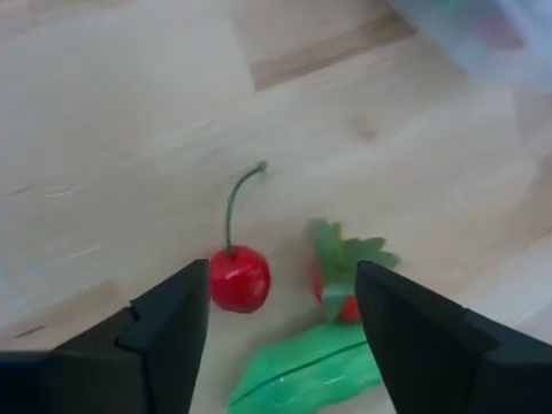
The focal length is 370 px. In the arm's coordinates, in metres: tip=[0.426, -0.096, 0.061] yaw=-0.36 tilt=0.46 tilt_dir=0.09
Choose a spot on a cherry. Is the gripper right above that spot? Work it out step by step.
Cherry: pixel (238, 277)
Where the gripper would land: (242, 252)
Gap right in the picture ≈ -0.002 m
Gap up in the picture ≈ -0.009 m
Picture right, in the arm's axes = (cos(yaw), sin(yaw)) = (cos(-0.36), sin(-0.36)) = (0.936, -0.352)
Picture up, in the arm's axes = (-sin(yaw), cos(yaw)) = (0.352, 0.936)
Move = gap right · picture right + gap up · picture up = -0.002 · (0.936, -0.352) + (-0.009) · (0.352, 0.936) = (-0.005, -0.008) m
New position = tip + move = (0.426, -0.096) + (-0.005, -0.008) = (0.421, -0.104) m
Length of the move = √((-0.005)² + (-0.008)²) = 0.009 m
Lined up (within 0.02 m)? 0.009 < 0.02, so yes
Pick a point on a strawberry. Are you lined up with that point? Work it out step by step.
Strawberry: pixel (342, 280)
Where the gripper would land: (242, 252)
Gap right in the picture ≈ 0.039 m
Gap up in the picture ≈ -0.014 m
Picture right, in the arm's axes = (cos(yaw), sin(yaw)) = (cos(-0.36), sin(-0.36)) = (0.936, -0.352)
Picture up, in the arm's axes = (-sin(yaw), cos(yaw)) = (0.352, 0.936)
Move = gap right · picture right + gap up · picture up = 0.039 · (0.936, -0.352) + (-0.014) · (0.352, 0.936) = (0.032, -0.027) m
New position = tip + move = (0.426, -0.096) + (0.032, -0.027) = (0.458, -0.123) m
Length of the move = √(0.032² + (-0.027)²) = 0.042 m
Lined up (within 0.02 m)? 0.042 ≥ 0.02, so no
